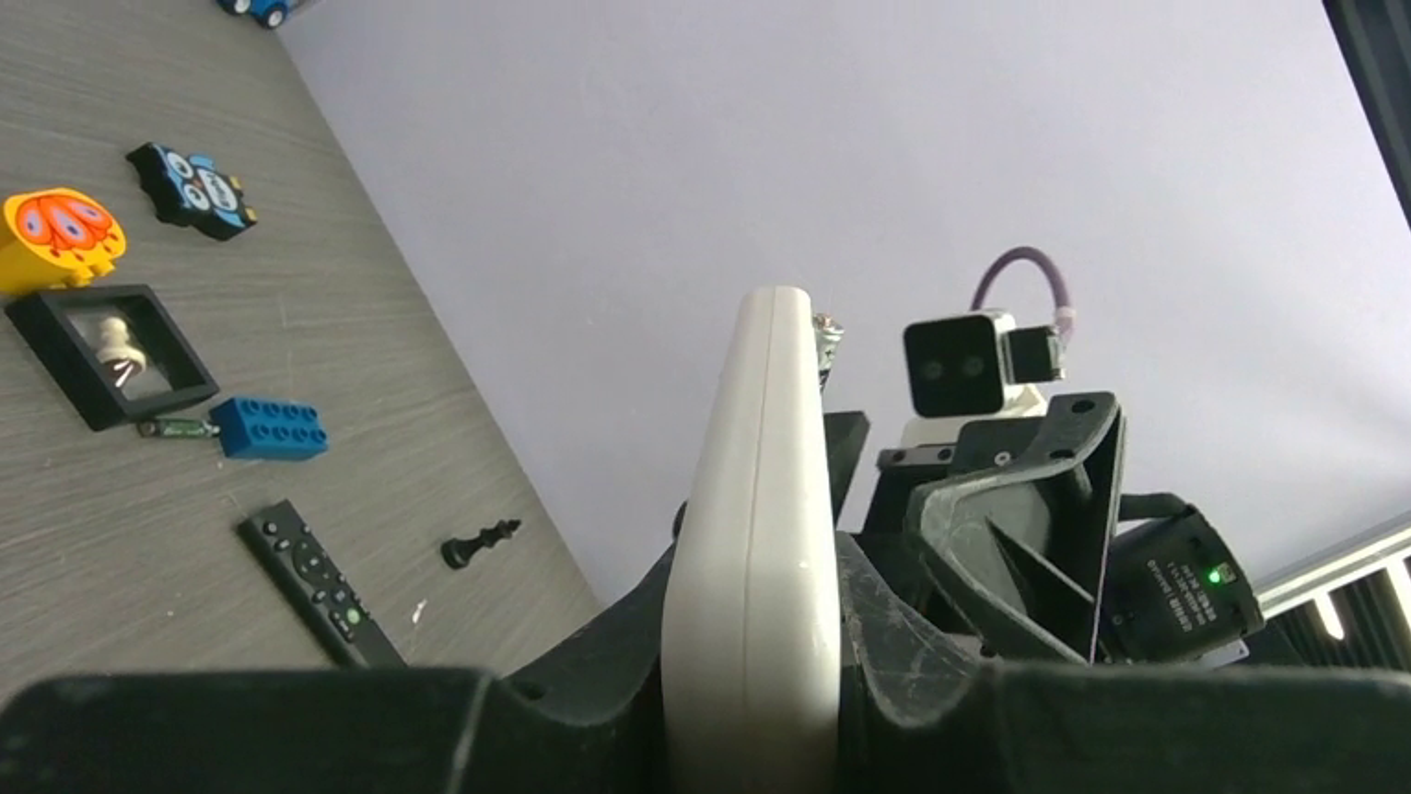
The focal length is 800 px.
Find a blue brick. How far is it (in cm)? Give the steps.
Location: (273, 432)
Edges: (267, 459), (270, 400)
Apparent size = sqrt((270 - 267)**2 + (459 - 400)**2) = 59 px
Physical size ~ 3.6 cm
Distance = focal length * physical size / apparent size = 800 * 3.6 / 59 = 48.8 cm
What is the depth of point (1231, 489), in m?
0.853
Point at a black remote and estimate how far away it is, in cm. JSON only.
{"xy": [279, 538], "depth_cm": 45.2}
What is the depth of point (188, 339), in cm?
47.5
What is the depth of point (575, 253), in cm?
82.1
